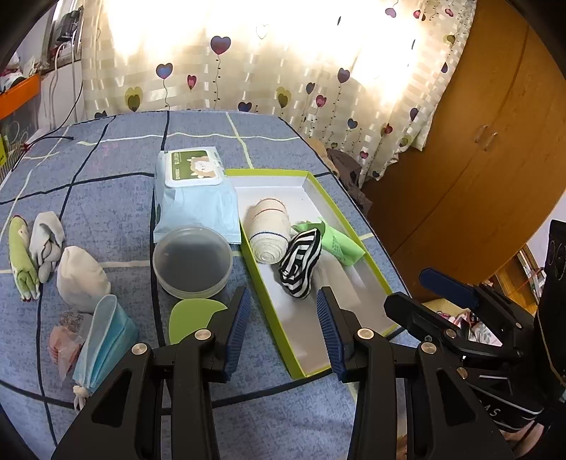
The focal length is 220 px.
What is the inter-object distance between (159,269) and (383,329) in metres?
0.257

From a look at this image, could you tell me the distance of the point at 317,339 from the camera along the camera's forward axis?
21.3 cm

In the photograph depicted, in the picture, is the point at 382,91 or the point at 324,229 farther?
the point at 382,91

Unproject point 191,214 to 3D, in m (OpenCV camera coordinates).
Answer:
(-0.090, -0.023, 0.206)

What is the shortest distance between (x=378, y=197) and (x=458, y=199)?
1.450 feet

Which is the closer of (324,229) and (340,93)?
(324,229)

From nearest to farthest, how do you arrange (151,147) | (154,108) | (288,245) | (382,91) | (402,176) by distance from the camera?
(288,245)
(151,147)
(154,108)
(382,91)
(402,176)

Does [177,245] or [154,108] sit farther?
[154,108]

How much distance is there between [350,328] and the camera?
0.082 metres

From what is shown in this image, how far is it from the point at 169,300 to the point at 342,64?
886mm

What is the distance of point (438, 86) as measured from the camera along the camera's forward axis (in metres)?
0.566

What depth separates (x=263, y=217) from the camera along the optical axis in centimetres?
24.1

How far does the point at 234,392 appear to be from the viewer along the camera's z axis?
0.515ft

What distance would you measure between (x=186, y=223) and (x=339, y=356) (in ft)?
0.616

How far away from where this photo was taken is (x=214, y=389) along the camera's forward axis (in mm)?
154

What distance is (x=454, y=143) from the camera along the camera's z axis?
2.112 ft

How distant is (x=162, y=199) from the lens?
0.210 meters

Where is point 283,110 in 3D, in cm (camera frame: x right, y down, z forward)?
(0.6, -43.9, 66.4)

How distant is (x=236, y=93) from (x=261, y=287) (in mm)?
618

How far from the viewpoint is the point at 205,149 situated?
27.5 centimetres

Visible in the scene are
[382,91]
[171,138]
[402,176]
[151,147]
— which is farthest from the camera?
[402,176]

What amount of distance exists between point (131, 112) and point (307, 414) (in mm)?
728

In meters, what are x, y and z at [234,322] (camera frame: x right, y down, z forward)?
(-0.020, 0.037, 0.087)
